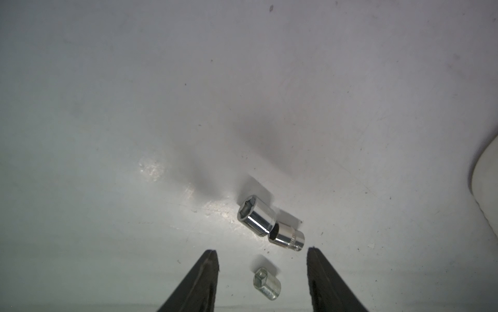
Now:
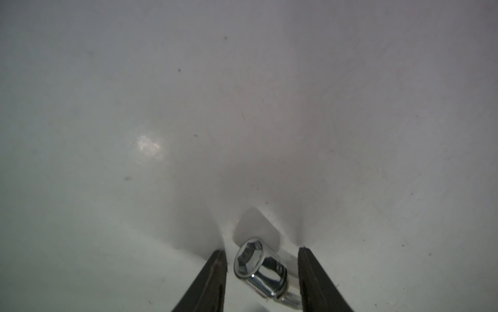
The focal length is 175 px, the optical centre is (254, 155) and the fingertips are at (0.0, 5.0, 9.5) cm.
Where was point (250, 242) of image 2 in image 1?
[247, 200]
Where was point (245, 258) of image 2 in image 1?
[245, 212]
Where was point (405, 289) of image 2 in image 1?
[379, 232]
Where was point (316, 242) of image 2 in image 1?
[297, 196]
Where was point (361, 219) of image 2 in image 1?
[327, 173]
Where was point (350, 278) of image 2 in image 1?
[331, 226]
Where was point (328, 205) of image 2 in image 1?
[300, 165]
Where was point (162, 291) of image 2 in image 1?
[187, 250]
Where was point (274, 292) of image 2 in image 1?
[268, 231]
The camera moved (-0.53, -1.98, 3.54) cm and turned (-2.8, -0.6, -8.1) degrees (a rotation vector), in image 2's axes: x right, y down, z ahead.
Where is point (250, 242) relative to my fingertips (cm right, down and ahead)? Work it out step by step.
In image 1: (247, 200)
Lens distortion: small
Without the rotation = (247, 200) rotated by (2.8, 0.6, 8.1) degrees = (243, 190)
Shift in y = 190 - 242 = -52 px
Pixels from centre = 190 - 155 = 35 px
Depth = (focal length * move down - pixels from centre * move ahead) / shift = (175 * (-1.98) - 35 * 3.54) / (-52) = (-346.5 - 123.9) / (-52) = -470.4 / (-52) = 9.0 cm
Right of the camera ≈ -0.2 cm
Down from the camera ≈ 4.2 cm
Offset = (right, down, depth) - fingertips = (-0.2, 4.2, 9.0) - (0.0, 5.0, 9.5) = (-0.2, -0.8, -0.5) cm
Between the fingers? yes
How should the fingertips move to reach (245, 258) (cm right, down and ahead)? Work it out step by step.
In image 1: (245, 212)
Lens distortion: small
Without the rotation = (245, 212) rotated by (2.8, 0.6, 8.1) degrees = (240, 201)
Shift in y = 201 - 258 = -57 px
Pixels from centre = 201 - 155 = 46 px
Depth = (focal length * move down - pixels from centre * move ahead) / shift = (175 * (-1.98) - 46 * 3.54) / (-57) = (-346.5 - 162.84) / (-57) = -509.34 / (-57) = 8.9 cm
Right of the camera ≈ -0.5 cm
Down from the camera ≈ 4.9 cm
Offset = (right, down, depth) - fingertips = (-0.5, 4.9, 8.9) - (0.0, 5.0, 9.5) = (-0.5, -0.1, -0.6) cm
Between the fingers? yes
